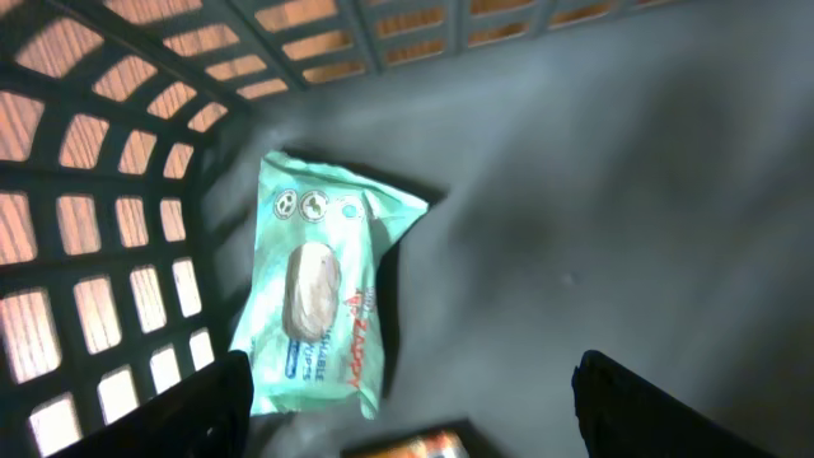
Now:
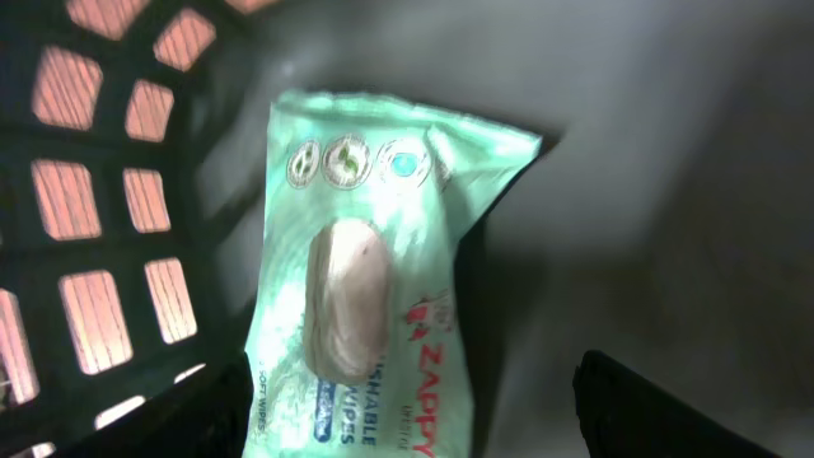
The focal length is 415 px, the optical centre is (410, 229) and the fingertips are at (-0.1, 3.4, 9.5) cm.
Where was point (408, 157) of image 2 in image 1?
[353, 206]
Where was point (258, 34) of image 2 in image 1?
[255, 112]
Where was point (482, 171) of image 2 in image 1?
[396, 216]
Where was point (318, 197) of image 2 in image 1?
[295, 227]
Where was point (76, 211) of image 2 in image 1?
[131, 229]
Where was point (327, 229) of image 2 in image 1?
[299, 247]
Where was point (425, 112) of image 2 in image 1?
[363, 179]
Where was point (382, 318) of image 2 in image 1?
[331, 302]
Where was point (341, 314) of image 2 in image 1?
[306, 300]
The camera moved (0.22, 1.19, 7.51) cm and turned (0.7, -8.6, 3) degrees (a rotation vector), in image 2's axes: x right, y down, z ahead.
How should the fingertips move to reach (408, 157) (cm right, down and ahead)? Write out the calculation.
In image 1: (353, 206)
Lens distortion: small
With the camera's turn undone = (353, 206) rotated by (-0.7, 8.6, -3) degrees = (415, 213)
Shift in y = 213 - 157 = 56 px
Pixels from centre = 213 - 229 = -16 px
Depth = (focal length * move down - pixels from centre * move ahead) / shift = (415 * 1.19 - (-16) * 7.51) / 56 = (493.85 - (-120.16)) / 56 = 614.01 / 56 = 11.0 cm
Right of the camera = (x - centre x) * depth / focal length = (408 - 410) * 11.0 / 415 = -0.1 cm
Down from the camera = (y - centre y) * depth / focal length = (157 - 229) * 11.0 / 415 = -1.9 cm
Offset = (right, down, depth) - fingertips = (-0.1, -1.9, 11.0) - (-0.1, 3.4, 9.5) = (0.0, -5.3, 1.5) cm
Between the fingers? no
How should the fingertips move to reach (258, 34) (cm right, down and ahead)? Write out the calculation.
In image 1: (255, 112)
Lens distortion: small
With the camera's turn undone = (255, 112) rotated by (-0.7, 8.6, -3) degrees = (318, 129)
Shift in y = 129 - 34 = 95 px
Pixels from centre = 129 - 229 = -100 px
Depth = (focal length * move down - pixels from centre * move ahead) / shift = (415 * 1.19 - (-100) * 7.51) / 95 = (493.85 - (-751)) / 95 = 1244.85 / 95 = 13.1 cm
Right of the camera = (x - centre x) * depth / focal length = (258 - 410) * 13.1 / 415 = -4.8 cm
Down from the camera = (y - centre y) * depth / focal length = (34 - 229) * 13.1 / 415 = -6.2 cm
Offset = (right, down, depth) - fingertips = (-4.8, -6.2, 13.1) - (-0.1, 3.4, 9.5) = (-4.7, -9.6, 3.6) cm
Between the fingers? no
